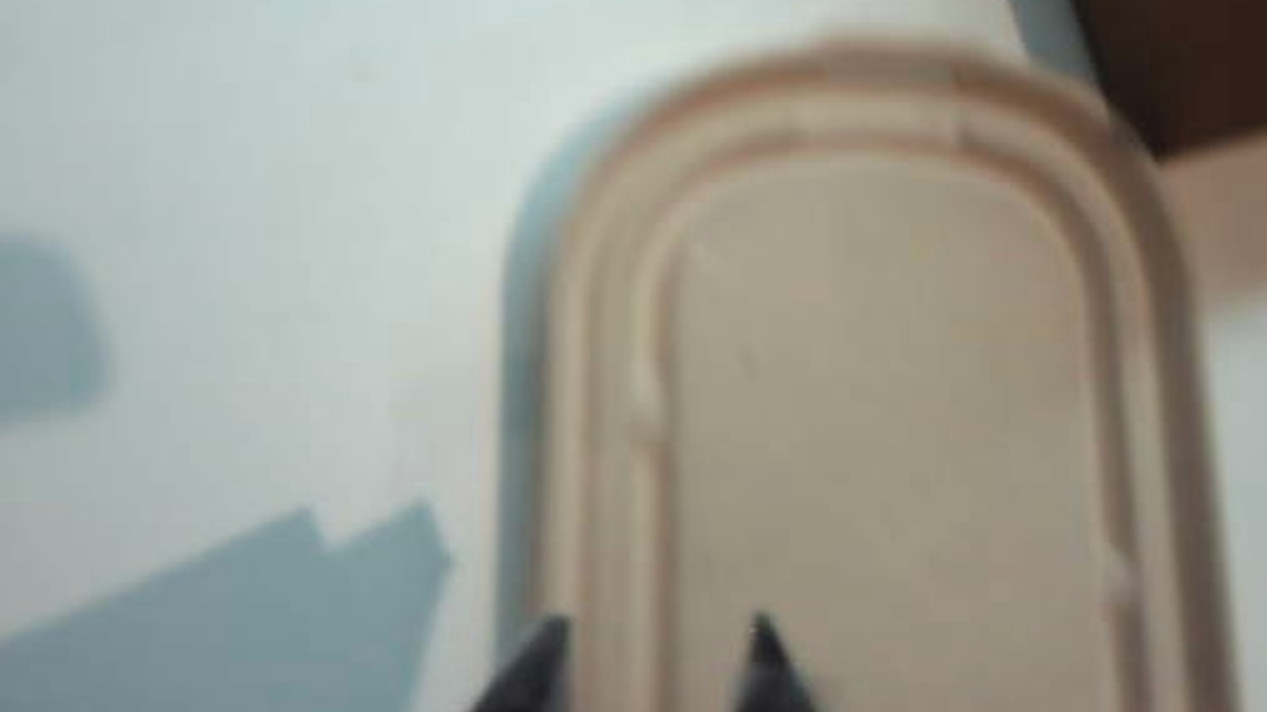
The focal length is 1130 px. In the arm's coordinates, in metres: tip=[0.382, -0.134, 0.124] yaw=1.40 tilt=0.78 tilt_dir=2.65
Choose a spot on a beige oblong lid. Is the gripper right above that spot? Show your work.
Beige oblong lid: pixel (875, 383)
Where the gripper would land: (538, 563)
Offset right in the image ≈ 0.058 m
Offset up in the image ≈ 0.030 m
Image right, in the arm's axes = (cos(yaw), sin(yaw)) = (cos(1.40), sin(1.40)) = (0.170, 0.985)
Image up, in the arm's axes = (-sin(yaw), cos(yaw)) = (-0.985, 0.170)
Move = offset right × image right + offset up × image up = 0.058 × (0.170, 0.985) + 0.030 × (-0.985, 0.170) = (-0.020, 0.062) m
Target = tip + move = (0.382, -0.134) + (-0.020, 0.062) = (0.362, -0.072) m
Distance to move = √((-0.020)² + 0.062²) = 0.065 m
Lined up (within 0.02 m)? 0.065 ≥ 0.02, so no
